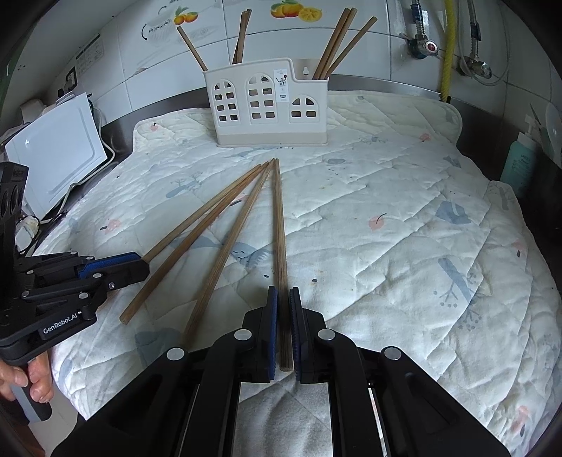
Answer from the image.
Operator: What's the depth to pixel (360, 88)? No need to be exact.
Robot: about 32 centimetres
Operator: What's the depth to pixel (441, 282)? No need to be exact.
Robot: about 12 centimetres
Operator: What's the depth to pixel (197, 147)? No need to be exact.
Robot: about 37 centimetres
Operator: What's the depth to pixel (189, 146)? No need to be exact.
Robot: about 38 centimetres
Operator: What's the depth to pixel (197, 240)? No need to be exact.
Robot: about 18 centimetres
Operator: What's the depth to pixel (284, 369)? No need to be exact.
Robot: about 10 centimetres
